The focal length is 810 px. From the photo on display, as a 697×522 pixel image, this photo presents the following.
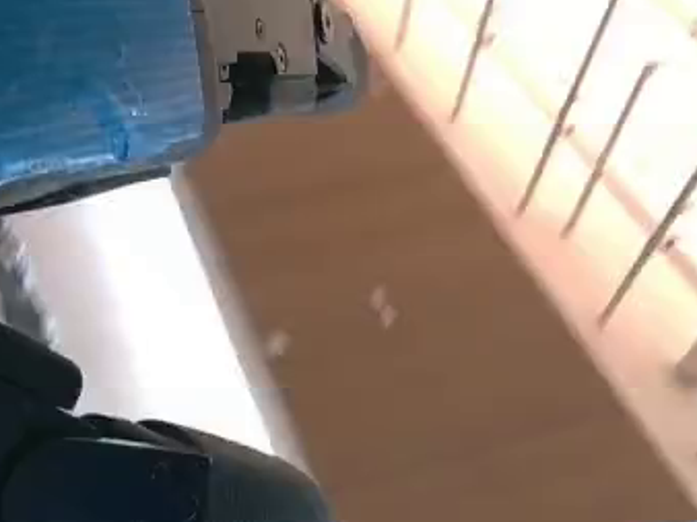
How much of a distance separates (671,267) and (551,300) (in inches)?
36.19

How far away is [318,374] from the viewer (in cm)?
219.5

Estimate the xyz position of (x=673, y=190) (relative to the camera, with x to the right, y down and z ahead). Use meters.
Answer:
(1.147, -0.242, 3.120)

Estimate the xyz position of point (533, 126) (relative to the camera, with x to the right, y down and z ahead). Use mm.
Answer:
(743, -543, 3526)

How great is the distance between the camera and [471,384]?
2.21 meters

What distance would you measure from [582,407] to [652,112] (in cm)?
141.9

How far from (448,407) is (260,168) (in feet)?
3.31

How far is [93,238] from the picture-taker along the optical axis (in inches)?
106.67

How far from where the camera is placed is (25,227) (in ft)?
8.80

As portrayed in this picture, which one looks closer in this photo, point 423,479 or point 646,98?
point 423,479

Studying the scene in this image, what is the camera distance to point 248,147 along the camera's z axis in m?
2.72

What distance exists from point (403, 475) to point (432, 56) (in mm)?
2398

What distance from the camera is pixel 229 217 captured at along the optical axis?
2.52 metres

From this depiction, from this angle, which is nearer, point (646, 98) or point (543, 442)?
point (543, 442)

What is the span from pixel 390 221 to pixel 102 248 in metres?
0.97

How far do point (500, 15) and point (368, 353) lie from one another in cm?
201.4

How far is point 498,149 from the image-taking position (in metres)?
3.47

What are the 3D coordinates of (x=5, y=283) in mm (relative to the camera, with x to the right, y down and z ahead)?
(-1072, 67, 2413)

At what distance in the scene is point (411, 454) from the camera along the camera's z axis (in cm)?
206.4

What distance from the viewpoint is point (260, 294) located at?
2.35m
